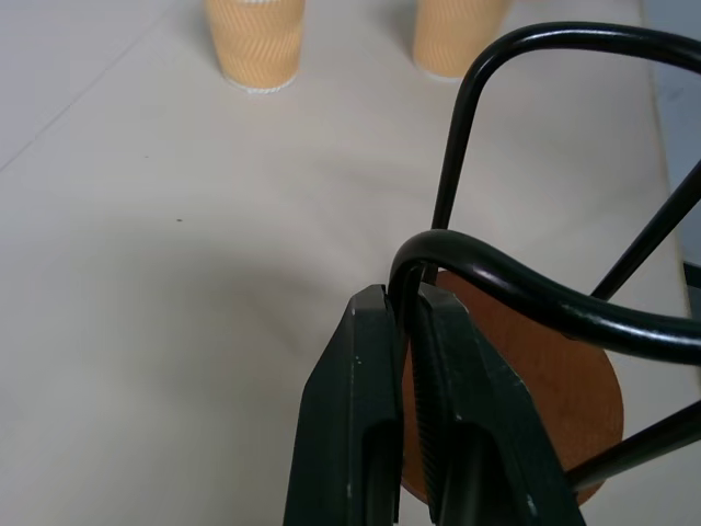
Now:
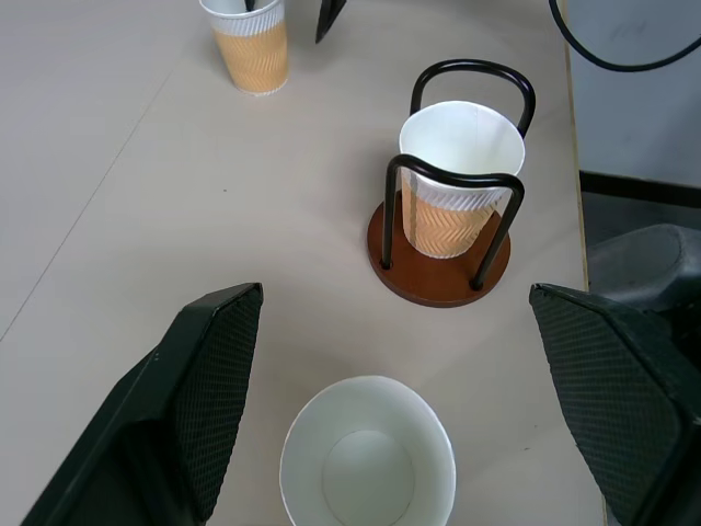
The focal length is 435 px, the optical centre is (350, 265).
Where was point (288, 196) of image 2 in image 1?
[273, 240]
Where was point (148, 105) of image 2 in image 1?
[96, 78]
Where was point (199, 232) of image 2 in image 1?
[130, 276]
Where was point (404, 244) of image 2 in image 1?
hidden
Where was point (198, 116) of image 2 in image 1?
[164, 105]
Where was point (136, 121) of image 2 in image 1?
[74, 96]
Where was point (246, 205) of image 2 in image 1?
[210, 244]
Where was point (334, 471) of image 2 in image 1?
out of view
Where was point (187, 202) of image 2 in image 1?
[122, 225]
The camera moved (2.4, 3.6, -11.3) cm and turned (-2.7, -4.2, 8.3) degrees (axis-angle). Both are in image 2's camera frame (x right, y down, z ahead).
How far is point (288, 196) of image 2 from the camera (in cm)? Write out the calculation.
Same point in image 1: (273, 240)
Lens distortion: small
Corrected for the turn = (273, 240) rotated by (2.7, 4.2, -8.3) degrees = (301, 229)
Parallax in y = 229 - 196 = 33 px
Pixels from centre = 229 - 265 = -36 px
Depth = (focal length * move down - pixels from centre * move ahead) / parallax = (435 * 3.6 - (-36) * (-11.3)) / 33 = (1566 - 406.8) / 33 = 1159.2 / 33 = 35.1 cm
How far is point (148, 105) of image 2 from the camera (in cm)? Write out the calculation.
Same point in image 1: (96, 78)
Lens distortion: small
Corrected for the turn = (96, 78) rotated by (2.7, 4.2, -8.3) degrees = (108, 97)
Parallax in x = 108 - 148 = -40 px
Pixels from centre = 108 - 350 = -242 px
Depth = (focal length * move right - pixels from centre * move ahead) / parallax = (435 * 2.4 - (-242) * (-11.3)) / (-40) = (1044 - 2734.6) / (-40) = -1690.6 / (-40) = 42.3 cm
